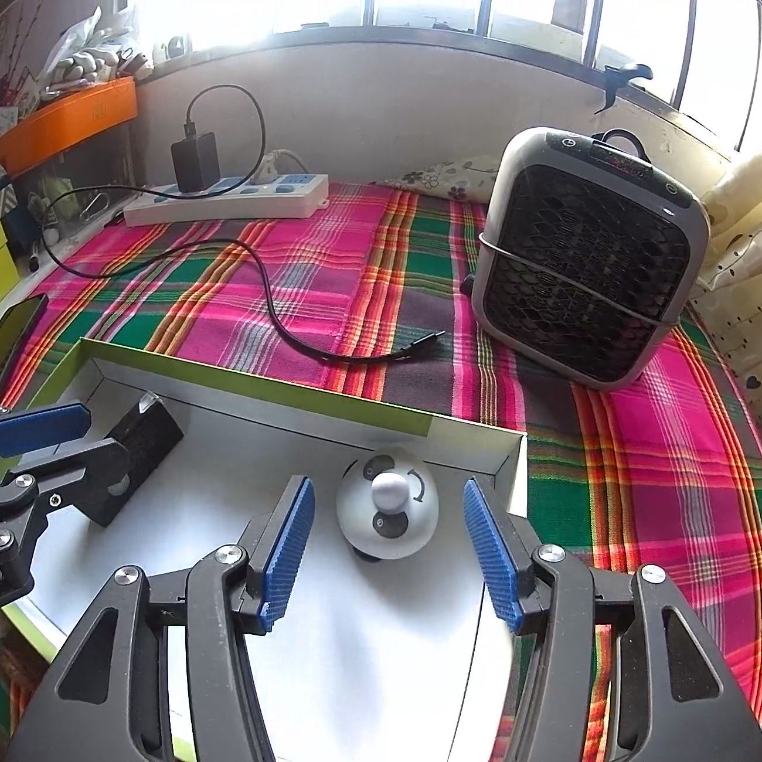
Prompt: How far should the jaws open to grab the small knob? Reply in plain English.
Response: The small knob measures 1.3 cm across.

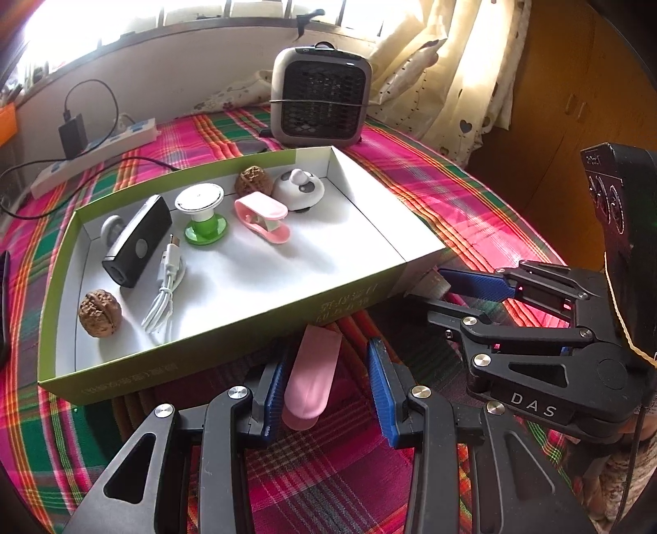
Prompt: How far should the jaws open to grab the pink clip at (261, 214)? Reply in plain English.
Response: The pink clip at (261, 214) measures 2.6 cm across.

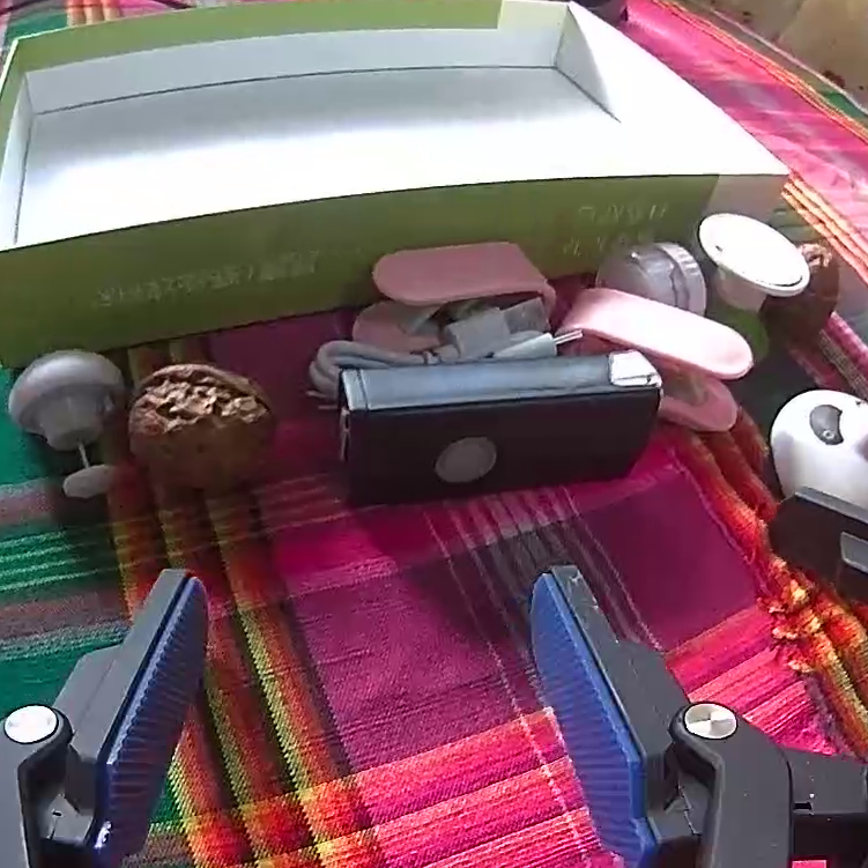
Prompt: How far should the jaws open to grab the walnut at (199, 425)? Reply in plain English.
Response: The walnut at (199, 425) measures 2.9 cm across.

